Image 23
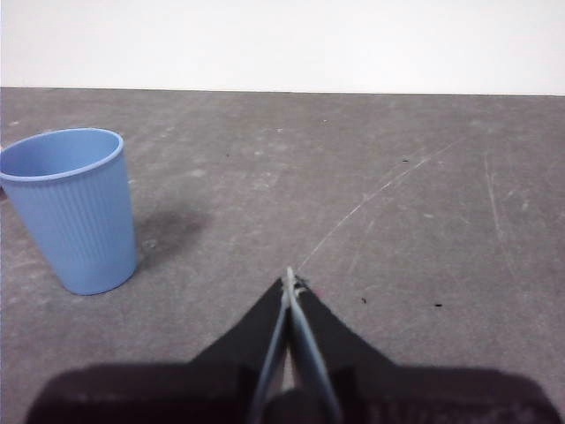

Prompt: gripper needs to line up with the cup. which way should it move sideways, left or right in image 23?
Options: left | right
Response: left

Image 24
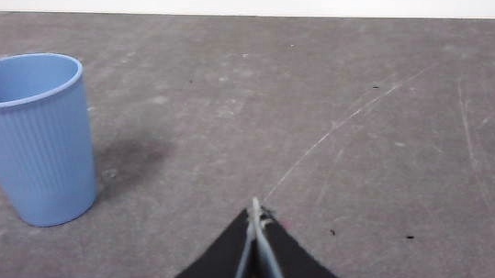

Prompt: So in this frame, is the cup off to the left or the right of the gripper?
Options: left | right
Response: left

